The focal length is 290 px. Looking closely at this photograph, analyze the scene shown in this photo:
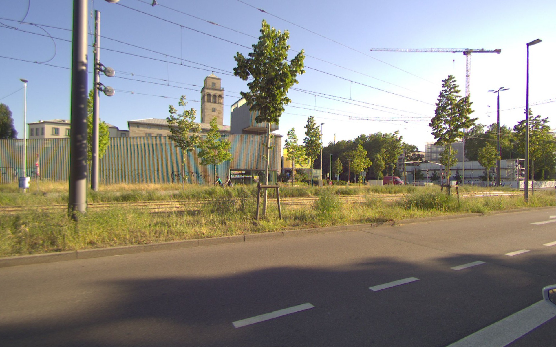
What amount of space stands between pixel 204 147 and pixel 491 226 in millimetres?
34354

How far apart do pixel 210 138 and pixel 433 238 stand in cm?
3000

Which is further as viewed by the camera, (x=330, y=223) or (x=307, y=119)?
(x=307, y=119)

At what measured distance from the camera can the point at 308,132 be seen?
74.1 ft

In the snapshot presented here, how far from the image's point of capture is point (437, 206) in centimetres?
1193

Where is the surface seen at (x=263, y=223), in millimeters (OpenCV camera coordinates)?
(-406, 1134, 7031)

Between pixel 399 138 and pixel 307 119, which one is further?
pixel 399 138

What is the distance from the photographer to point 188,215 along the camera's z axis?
880cm

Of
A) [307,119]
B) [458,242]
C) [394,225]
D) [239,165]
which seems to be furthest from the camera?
[239,165]

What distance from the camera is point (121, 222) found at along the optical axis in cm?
624

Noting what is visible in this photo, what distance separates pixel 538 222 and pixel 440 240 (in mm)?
5846

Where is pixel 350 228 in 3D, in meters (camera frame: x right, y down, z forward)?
(1.93, 1.39, 7.84)

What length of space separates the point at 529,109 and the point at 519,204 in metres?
8.05

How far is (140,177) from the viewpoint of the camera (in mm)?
34715

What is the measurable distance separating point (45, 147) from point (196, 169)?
15.9 metres

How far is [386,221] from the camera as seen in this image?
28.4ft

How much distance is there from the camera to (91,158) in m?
32.4

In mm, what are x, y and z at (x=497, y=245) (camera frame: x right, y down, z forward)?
(4769, 1482, 6262)

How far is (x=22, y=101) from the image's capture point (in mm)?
23075

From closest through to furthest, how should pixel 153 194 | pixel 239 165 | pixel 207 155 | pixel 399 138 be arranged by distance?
pixel 153 194 → pixel 399 138 → pixel 207 155 → pixel 239 165

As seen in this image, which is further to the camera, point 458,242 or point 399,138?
point 399,138

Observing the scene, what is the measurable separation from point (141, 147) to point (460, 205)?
33.7 metres

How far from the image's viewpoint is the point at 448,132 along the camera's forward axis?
13.2m
